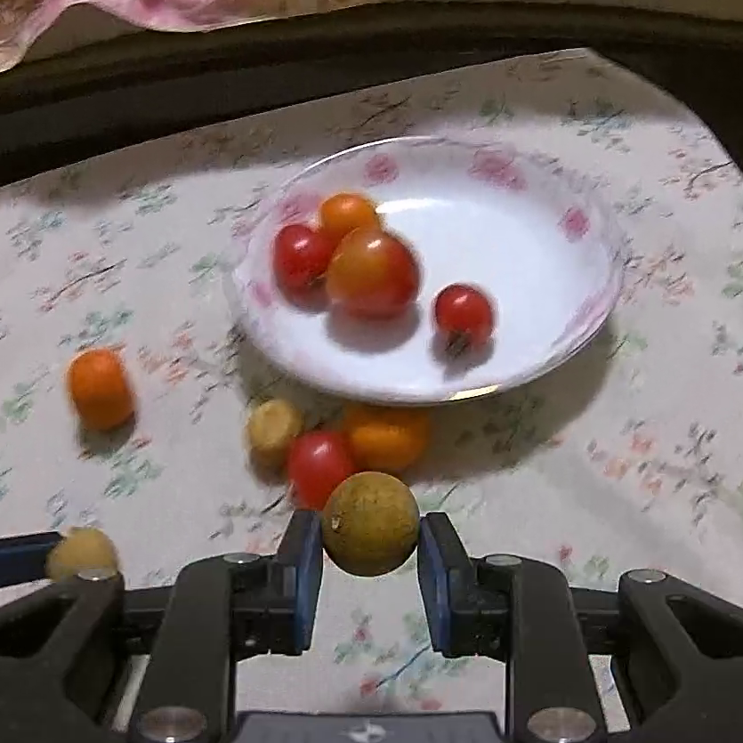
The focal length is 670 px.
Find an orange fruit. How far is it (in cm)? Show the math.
Position in the image: (342, 212)
Endpoints: (319, 223), (373, 204)
Apparent span = √((373 − 319)² + (223 − 204)²) = 57 px
True span ≈ 2.9 cm
Depth = focal length × true span / apparent span = 670 × 2.9 / 57 = 34.1 cm
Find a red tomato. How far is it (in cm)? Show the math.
Position in the image: (317, 464)
Endpoints: (289, 480), (350, 457)
Apparent span = √((350 − 289)² + (480 − 457)²) = 65 px
True span ≈ 2.6 cm
Depth = focal length × true span / apparent span = 670 × 2.6 / 65 = 26.8 cm
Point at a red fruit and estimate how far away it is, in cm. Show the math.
Position in the image: (302, 252)
Endpoints: (287, 291), (310, 227)
Apparent span = √((310 − 287)² + (291 − 227)²) = 68 px
True span ≈ 3.3 cm
Depth = focal length × true span / apparent span = 670 × 3.3 / 68 = 32.5 cm
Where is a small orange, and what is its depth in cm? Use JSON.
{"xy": [100, 392], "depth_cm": 27.9}
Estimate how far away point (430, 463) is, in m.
0.27
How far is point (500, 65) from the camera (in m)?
0.41
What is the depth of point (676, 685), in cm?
6.1
